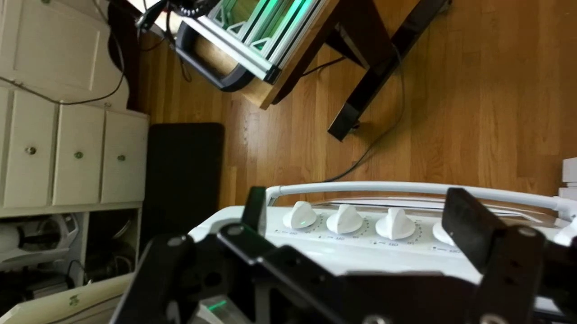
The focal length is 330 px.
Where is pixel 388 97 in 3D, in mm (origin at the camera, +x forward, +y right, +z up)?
(1322, 390, 264)

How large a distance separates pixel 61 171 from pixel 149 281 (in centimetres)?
177.3

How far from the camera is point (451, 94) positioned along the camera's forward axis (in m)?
1.238

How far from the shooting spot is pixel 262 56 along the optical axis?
0.656 metres

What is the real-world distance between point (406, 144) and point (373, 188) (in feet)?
2.658

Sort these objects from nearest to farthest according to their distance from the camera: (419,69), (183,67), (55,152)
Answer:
1. (419,69)
2. (55,152)
3. (183,67)

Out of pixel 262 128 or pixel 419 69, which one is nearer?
pixel 419 69

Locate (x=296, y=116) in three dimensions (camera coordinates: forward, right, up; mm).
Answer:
(1485, 23, 211)

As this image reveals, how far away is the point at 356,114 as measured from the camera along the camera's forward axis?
4.030 ft

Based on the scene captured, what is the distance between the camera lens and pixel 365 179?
1.346 metres

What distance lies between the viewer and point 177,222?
1779 millimetres

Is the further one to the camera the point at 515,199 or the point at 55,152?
the point at 55,152

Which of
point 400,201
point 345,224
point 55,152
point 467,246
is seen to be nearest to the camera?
point 467,246

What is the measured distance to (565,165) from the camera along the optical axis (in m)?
1.058

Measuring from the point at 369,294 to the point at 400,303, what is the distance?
1.1 cm

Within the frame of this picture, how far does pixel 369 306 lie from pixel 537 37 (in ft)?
4.710

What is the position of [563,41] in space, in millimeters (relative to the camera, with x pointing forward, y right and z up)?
(1115, 918, 412)

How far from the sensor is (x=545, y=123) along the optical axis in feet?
3.675

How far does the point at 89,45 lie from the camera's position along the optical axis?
1.693 m

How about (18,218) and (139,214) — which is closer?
(18,218)

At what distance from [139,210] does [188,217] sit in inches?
14.34

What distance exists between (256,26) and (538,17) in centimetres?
107.0

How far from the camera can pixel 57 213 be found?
1.648m
